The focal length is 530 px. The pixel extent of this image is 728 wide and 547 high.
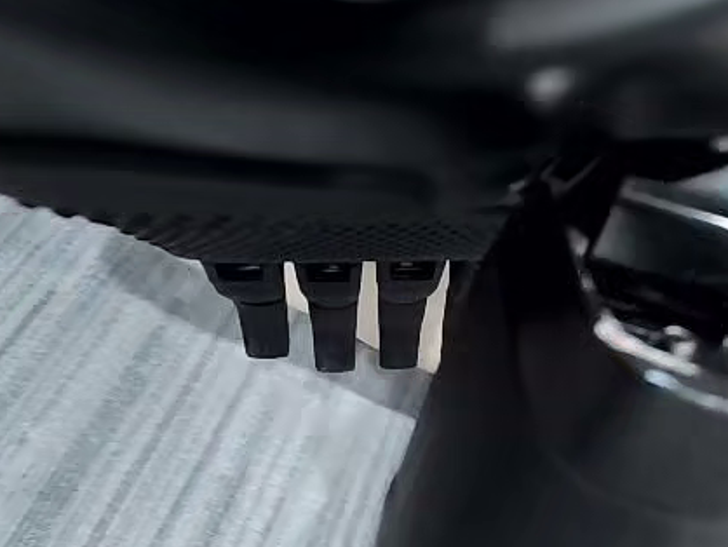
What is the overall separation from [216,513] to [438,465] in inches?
23.12

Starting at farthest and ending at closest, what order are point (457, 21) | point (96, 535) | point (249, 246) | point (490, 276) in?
1. point (96, 535)
2. point (249, 246)
3. point (490, 276)
4. point (457, 21)

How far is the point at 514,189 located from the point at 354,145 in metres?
0.022

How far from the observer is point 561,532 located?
0.059 meters

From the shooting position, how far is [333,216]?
7.8cm

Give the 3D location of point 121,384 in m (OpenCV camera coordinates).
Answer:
(-0.291, 0.134, 0.636)

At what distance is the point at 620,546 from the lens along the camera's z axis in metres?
0.057

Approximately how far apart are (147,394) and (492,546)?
2.107 ft

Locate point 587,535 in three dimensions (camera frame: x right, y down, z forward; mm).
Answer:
(26, 30, 58)

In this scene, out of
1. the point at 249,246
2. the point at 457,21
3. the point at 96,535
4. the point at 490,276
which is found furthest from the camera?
the point at 96,535

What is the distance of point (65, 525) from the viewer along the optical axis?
0.550 m

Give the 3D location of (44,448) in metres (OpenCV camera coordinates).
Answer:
(-0.353, 0.194, 0.585)

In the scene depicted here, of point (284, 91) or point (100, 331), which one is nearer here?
point (284, 91)

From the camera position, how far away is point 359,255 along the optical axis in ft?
0.328

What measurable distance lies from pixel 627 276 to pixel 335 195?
37 millimetres

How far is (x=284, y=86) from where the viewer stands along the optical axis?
54 millimetres

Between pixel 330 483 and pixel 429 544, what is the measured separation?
0.583m

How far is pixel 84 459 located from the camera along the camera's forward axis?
586 millimetres

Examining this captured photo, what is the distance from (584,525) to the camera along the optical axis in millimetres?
57

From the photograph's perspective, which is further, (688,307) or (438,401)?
(438,401)

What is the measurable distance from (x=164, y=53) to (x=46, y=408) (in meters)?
0.678

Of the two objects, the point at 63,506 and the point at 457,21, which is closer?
the point at 457,21

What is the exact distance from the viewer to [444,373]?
8.0 centimetres
